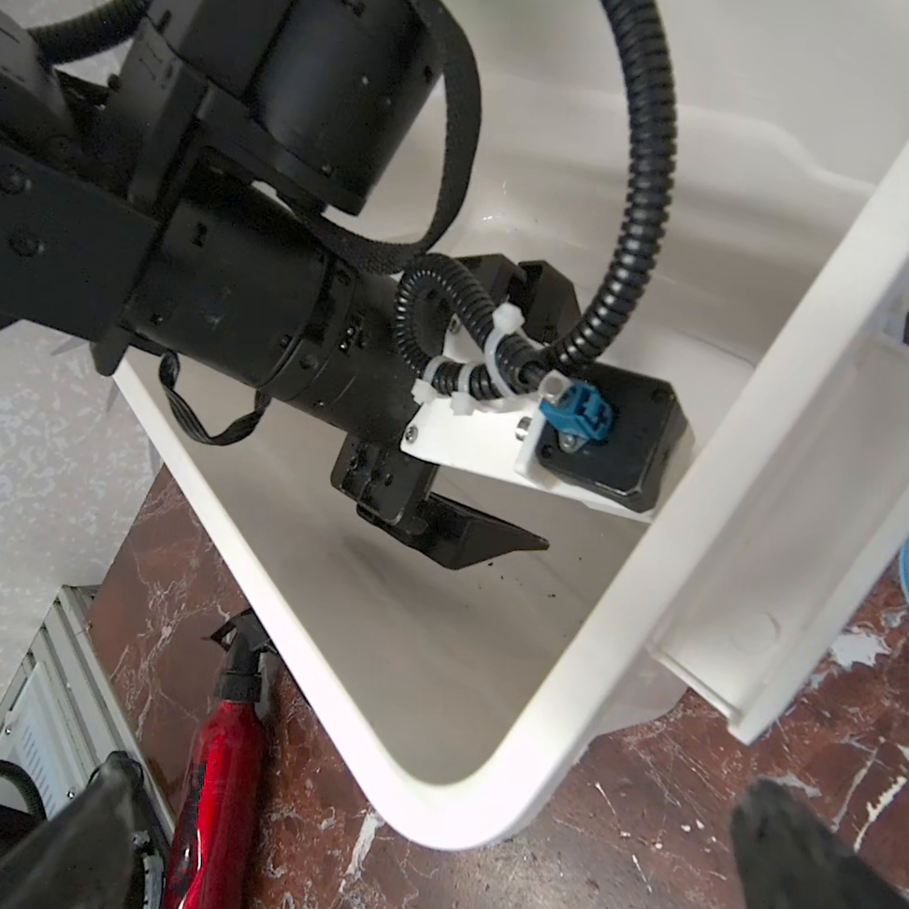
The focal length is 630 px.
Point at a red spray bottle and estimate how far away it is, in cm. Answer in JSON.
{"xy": [213, 840], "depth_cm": 38.4}
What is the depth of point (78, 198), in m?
0.14
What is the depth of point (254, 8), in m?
0.15
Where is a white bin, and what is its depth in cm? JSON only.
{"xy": [855, 56], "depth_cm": 16.6}
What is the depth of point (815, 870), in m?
0.07
